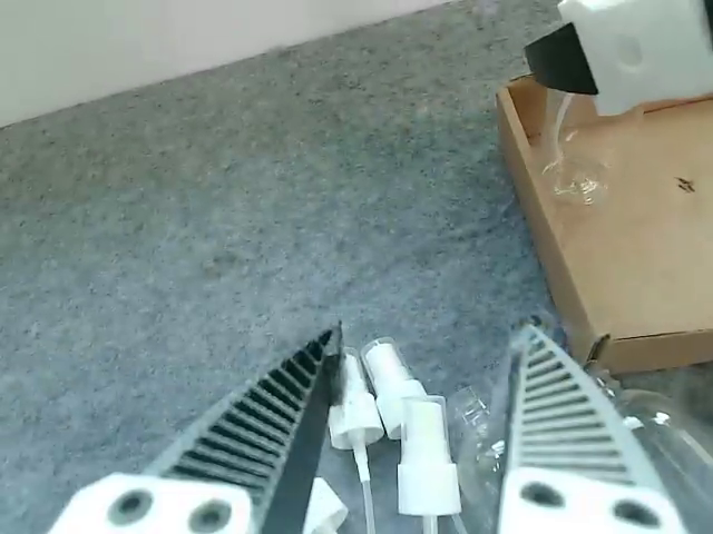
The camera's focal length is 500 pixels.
pixel (29, 148) distance from viewpoint ... 15.6 in.
3D distance between the loose spray tops @ (389, 405) and pixel (11, 316) ... 9.5 in.
camera depth of the loose spray tops @ (389, 405) ... 8.3 in.
more distant: pixel (247, 244) or pixel (261, 466) ... Pixel (247, 244).
